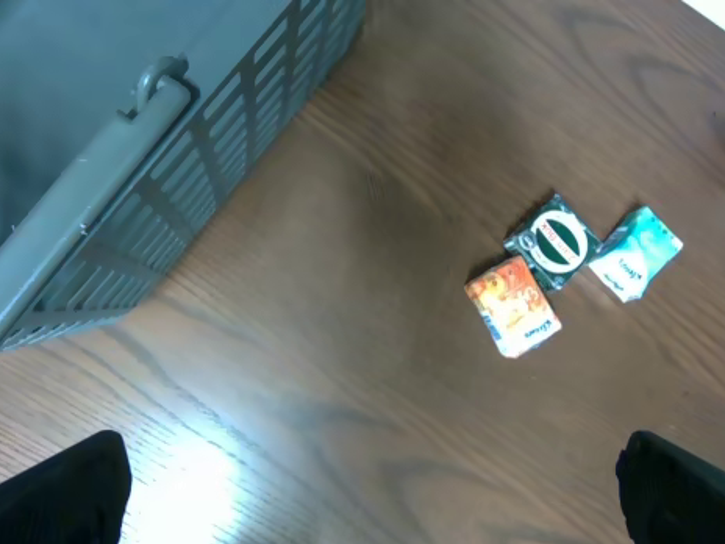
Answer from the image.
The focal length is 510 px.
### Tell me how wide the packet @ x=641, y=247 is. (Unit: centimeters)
5.0 centimeters

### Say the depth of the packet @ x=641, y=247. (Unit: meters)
0.451 meters

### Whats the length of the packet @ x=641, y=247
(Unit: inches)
3.0 inches

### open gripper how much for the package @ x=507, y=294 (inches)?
2.1 inches

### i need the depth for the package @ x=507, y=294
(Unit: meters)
0.429 meters

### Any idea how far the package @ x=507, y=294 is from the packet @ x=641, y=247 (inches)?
5.3 inches

